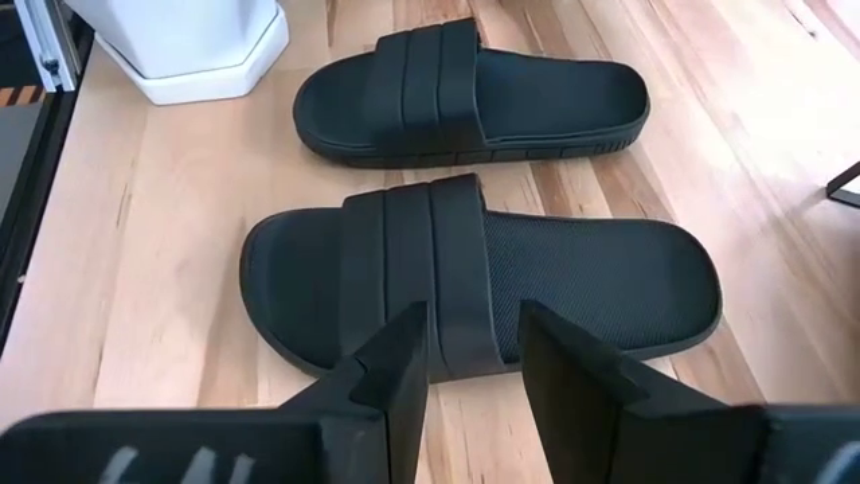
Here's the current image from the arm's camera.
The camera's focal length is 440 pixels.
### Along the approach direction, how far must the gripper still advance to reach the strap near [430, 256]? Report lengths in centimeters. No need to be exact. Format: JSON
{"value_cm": 9}

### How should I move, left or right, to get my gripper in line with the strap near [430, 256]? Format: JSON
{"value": "left"}

